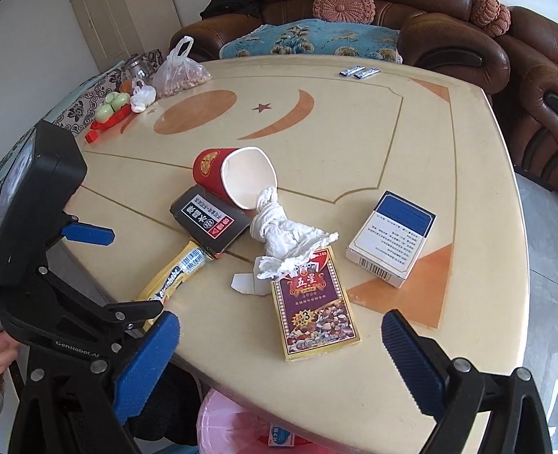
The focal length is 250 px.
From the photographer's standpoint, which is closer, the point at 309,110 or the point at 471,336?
the point at 471,336

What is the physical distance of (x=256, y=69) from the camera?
0.61 metres

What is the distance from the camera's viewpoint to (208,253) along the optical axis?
0.25 metres

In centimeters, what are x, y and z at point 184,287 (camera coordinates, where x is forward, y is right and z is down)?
(24.8, -10.0, 6.2)

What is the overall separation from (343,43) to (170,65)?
732mm

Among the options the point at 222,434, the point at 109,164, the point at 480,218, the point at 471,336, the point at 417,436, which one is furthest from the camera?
the point at 109,164

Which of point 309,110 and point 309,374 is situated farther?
point 309,110

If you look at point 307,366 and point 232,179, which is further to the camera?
point 232,179

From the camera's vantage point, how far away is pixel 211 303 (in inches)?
9.15

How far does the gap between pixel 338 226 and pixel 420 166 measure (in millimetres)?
152

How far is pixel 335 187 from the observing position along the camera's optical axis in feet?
0.96

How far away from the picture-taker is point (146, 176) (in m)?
0.39

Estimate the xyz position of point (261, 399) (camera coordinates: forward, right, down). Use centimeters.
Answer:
(17.3, -1.4, 14.0)

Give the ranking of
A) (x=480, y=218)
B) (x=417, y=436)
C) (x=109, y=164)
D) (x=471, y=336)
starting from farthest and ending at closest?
(x=109, y=164) > (x=480, y=218) > (x=471, y=336) > (x=417, y=436)

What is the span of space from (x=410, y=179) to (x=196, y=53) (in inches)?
61.57

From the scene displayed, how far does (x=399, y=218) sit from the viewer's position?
22.7 centimetres

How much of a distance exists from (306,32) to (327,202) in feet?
3.84

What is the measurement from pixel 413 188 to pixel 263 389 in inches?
10.58

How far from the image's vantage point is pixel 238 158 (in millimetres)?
239

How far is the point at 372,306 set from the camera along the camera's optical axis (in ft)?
0.67

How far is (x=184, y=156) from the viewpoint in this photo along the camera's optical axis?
0.39 m

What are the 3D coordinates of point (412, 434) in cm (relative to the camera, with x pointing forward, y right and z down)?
(12.9, 10.8, 16.3)

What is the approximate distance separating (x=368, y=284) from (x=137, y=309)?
0.632 feet
